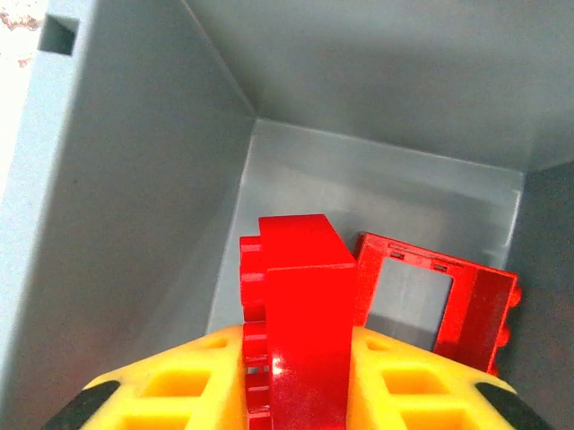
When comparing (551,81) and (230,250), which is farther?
(230,250)

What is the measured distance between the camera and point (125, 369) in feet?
0.22

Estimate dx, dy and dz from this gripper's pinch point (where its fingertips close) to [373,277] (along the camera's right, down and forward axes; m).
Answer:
(0.035, -0.008, 0.062)

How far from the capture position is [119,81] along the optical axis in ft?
0.24

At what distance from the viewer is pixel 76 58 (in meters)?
0.06

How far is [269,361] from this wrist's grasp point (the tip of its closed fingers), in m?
0.02

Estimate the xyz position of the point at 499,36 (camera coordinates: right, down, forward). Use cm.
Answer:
(4.4, -3.8, 7.3)

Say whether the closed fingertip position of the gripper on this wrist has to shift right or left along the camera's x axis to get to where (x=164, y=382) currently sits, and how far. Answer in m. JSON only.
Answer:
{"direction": "left", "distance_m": 0.027}

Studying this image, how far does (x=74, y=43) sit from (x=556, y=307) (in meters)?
0.16

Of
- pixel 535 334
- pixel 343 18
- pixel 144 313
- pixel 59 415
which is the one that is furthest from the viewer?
pixel 535 334

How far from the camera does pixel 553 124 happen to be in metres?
0.11

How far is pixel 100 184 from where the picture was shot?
0.244 feet

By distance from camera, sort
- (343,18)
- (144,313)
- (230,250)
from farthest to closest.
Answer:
(230,250) > (144,313) > (343,18)

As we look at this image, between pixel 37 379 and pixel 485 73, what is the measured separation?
121 mm

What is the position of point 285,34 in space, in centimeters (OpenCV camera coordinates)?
(-0.1, -4.7, 9.2)

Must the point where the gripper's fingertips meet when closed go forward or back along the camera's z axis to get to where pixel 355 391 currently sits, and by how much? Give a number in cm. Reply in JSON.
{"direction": "back", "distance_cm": 2.2}

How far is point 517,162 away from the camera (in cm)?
14.9

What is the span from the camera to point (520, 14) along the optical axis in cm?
6.6

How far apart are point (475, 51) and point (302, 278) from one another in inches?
2.57

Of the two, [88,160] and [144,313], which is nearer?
[88,160]

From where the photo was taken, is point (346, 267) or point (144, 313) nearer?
point (346, 267)

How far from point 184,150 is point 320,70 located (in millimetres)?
48

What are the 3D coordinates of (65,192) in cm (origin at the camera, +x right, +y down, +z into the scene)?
(-4.3, -0.4, 6.5)

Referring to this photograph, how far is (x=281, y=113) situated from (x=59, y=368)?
121 millimetres

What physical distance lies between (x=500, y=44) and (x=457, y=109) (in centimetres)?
3.6

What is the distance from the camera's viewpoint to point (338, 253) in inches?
2.90

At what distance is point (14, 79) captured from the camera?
0.20 metres
